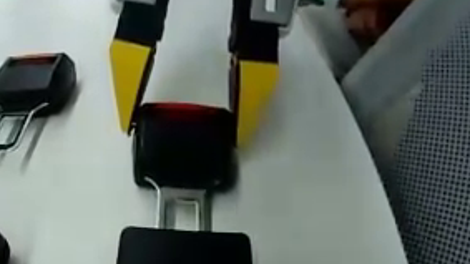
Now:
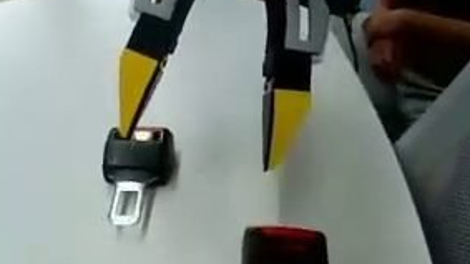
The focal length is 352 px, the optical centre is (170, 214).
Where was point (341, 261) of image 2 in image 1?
[267, 194]
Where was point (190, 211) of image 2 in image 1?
[81, 139]
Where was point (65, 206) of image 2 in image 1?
out of view
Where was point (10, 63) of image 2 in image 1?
out of view
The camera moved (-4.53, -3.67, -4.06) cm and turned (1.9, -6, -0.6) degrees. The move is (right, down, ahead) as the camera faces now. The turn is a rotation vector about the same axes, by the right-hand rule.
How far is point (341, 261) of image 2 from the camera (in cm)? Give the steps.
Same point in image 1: (267, 194)
Lens distortion: too large to triangulate
Depth by eye ~ 22.1 cm
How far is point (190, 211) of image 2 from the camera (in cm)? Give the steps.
Same point in image 1: (81, 139)
Lens distortion: small
Without the rotation = (81, 139) rotated by (-1.9, 6, 0.6) degrees = (120, 152)
Parallax in x = 120 - 190 = -70 px
Pixels from centre = 120 - 170 = -50 px
Depth = (focal length * move right - pixels from centre * move ahead) / parallax = (352 * (-4.53) - (-50) * (-4.06)) / (-70) = (-1594.56 - 203) / (-70) = -1797.56 / (-70) = 25.7 cm
